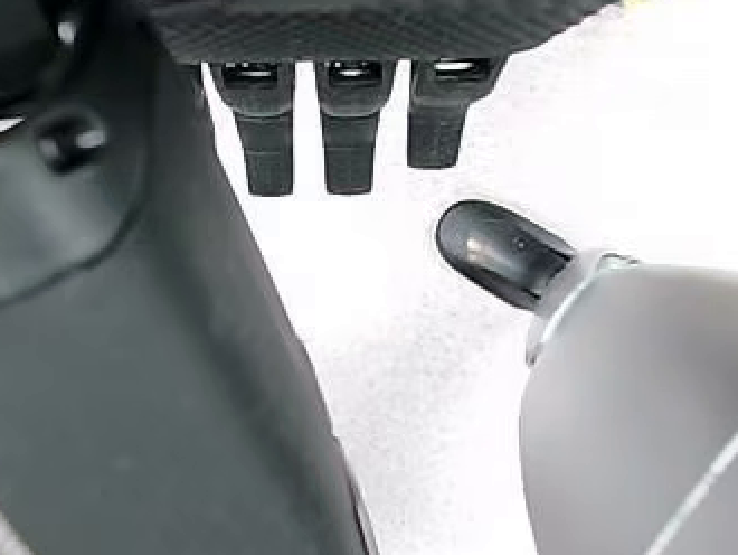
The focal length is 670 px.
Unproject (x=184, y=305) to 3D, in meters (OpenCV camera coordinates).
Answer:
(-0.017, 0.002, 0.060)

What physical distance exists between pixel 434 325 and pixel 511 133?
0.564 ft

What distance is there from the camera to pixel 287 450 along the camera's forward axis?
7.4cm

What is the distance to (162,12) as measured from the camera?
6.6 cm

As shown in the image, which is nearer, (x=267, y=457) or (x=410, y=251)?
(x=267, y=457)

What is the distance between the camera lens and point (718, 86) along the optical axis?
0.57 m

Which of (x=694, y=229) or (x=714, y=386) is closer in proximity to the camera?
(x=714, y=386)

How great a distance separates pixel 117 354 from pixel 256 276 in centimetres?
1.9

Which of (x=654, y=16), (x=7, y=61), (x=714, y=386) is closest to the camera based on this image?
(x=7, y=61)

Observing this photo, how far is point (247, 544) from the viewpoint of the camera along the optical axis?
75mm

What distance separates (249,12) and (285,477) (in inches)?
1.96

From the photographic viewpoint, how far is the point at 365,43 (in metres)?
0.08

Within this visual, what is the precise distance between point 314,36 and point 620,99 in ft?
1.79

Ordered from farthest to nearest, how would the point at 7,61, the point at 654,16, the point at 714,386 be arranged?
the point at 654,16
the point at 714,386
the point at 7,61

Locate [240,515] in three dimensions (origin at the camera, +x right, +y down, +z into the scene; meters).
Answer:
(-0.014, 0.026, 0.073)

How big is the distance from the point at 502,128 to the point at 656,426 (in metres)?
0.45

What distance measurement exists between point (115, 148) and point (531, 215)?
54.7cm

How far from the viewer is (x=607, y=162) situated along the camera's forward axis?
57.4cm

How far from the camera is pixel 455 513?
1.932ft

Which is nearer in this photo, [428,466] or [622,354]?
[622,354]

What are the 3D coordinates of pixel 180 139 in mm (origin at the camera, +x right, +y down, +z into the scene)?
(-18, -13, 63)

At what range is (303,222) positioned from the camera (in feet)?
1.93

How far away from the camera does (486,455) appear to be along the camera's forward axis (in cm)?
58.5
